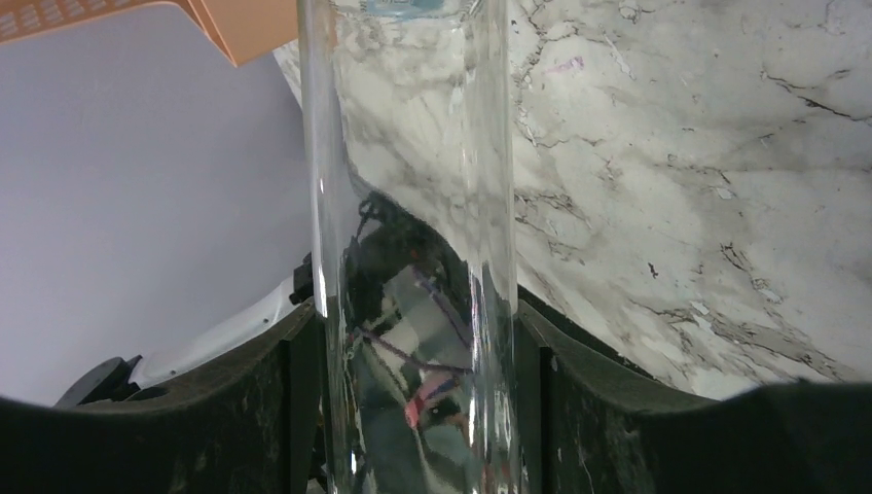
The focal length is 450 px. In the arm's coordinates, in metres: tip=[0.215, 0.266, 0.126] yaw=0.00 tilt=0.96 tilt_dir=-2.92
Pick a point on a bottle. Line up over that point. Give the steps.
Bottle: at (404, 59)
Going straight down, the gripper lands at: (648, 155)
Error right in the picture ≈ -0.046 m
Error up in the picture ≈ 0.055 m
Picture right, in the arm's axes = (cos(yaw), sin(yaw)) = (cos(0.00), sin(0.00)) = (1.000, 0.000)
Picture up, in the arm's axes = (-sin(yaw), cos(yaw)) = (0.000, 1.000)
Move = error right × picture right + error up × picture up = -0.046 × (1.000, 0.000) + 0.055 × (0.000, 1.000) = (-0.046, 0.055) m
Goal = tip + move = (0.215, 0.266) + (-0.046, 0.055) = (0.169, 0.321) m
Length of the move = √((-0.046)² + 0.055²) = 0.072 m
Lined up before moving (within 0.02 m)? 0.072 ≥ 0.02, so no
